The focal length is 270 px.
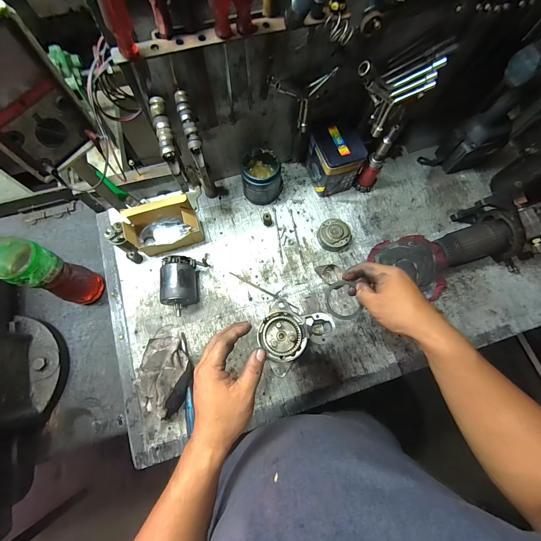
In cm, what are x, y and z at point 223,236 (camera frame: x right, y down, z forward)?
(-11.6, -8.3, 65.3)

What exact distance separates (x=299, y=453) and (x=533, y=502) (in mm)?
260

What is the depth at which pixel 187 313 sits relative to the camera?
1.958ft

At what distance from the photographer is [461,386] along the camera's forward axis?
1.103 ft

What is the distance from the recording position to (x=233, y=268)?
62.6cm

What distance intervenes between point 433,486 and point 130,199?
717mm

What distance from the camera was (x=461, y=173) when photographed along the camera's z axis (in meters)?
0.704

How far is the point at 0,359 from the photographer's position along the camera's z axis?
1.621 feet

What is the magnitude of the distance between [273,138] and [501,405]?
61.1 cm

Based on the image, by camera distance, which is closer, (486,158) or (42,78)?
(42,78)

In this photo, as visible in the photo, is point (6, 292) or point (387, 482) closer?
point (387, 482)

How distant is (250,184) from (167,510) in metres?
0.564

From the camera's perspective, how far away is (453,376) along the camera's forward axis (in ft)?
1.110

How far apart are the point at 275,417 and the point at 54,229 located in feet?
2.366

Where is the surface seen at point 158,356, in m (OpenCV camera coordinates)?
(-0.232, 0.180, 0.555)

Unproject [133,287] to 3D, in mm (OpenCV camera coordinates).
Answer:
(-316, 40, 613)

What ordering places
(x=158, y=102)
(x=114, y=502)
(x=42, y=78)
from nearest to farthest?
(x=42, y=78), (x=158, y=102), (x=114, y=502)

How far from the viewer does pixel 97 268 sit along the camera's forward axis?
0.666m

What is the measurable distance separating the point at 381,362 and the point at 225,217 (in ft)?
1.620

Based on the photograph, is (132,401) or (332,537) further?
(132,401)

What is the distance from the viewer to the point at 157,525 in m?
0.290

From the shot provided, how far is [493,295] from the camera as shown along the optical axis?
62.8 cm

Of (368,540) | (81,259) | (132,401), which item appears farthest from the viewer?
(81,259)
